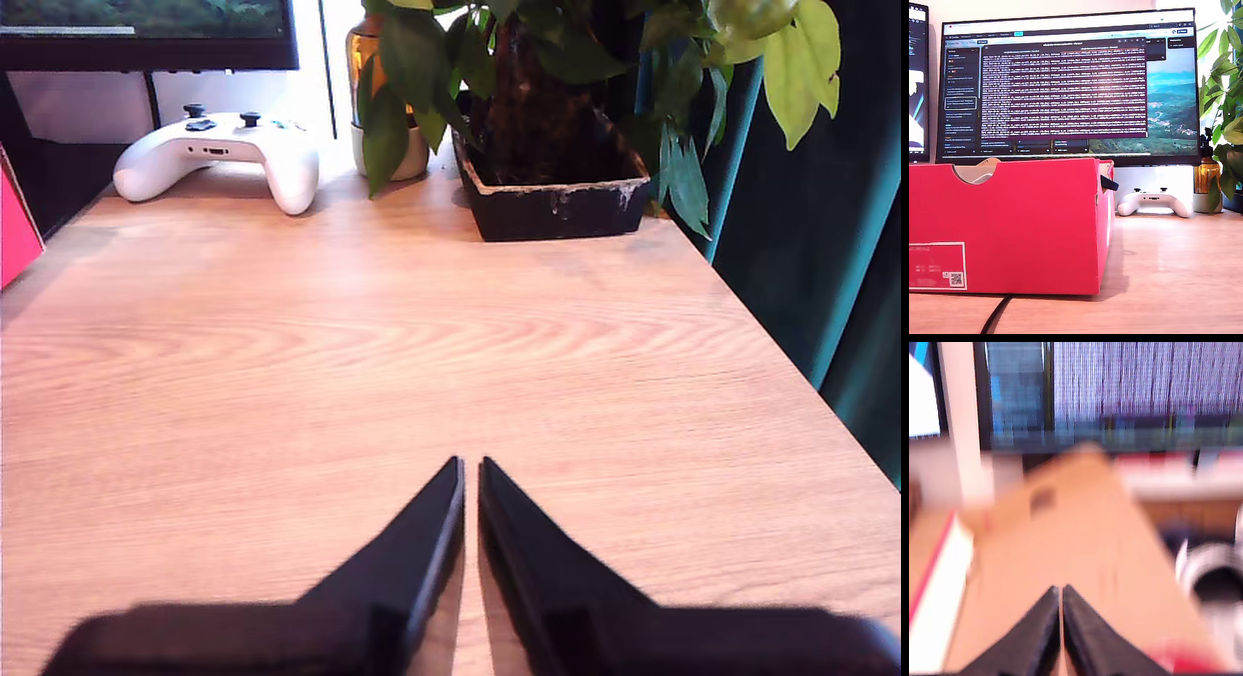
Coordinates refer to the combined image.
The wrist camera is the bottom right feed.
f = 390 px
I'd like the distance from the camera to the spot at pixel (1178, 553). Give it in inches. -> Roughly 13.6 inches.
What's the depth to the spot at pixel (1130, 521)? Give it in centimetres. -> Roughly 36.6 centimetres.
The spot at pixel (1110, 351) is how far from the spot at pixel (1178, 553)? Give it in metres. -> Roughly 0.276 metres.
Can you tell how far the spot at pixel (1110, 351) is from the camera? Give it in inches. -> Roughly 19.1 inches.
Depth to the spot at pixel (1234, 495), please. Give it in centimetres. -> Roughly 50.3 centimetres.
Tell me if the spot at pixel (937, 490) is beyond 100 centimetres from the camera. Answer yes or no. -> No.
